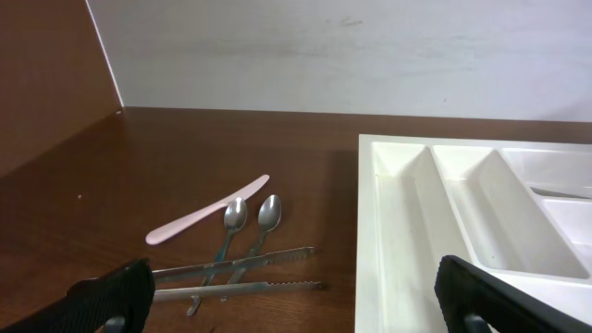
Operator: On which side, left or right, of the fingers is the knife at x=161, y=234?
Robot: left
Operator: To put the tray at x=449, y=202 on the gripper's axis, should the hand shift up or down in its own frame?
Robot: down
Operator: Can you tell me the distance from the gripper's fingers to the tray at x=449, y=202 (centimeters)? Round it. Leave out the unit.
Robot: 26
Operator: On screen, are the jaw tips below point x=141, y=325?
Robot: no
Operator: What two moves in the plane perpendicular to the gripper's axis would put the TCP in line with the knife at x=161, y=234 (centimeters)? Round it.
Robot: left by 16 and down by 15
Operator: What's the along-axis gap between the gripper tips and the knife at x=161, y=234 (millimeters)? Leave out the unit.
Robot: 205
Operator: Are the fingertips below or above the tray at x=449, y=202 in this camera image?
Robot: below
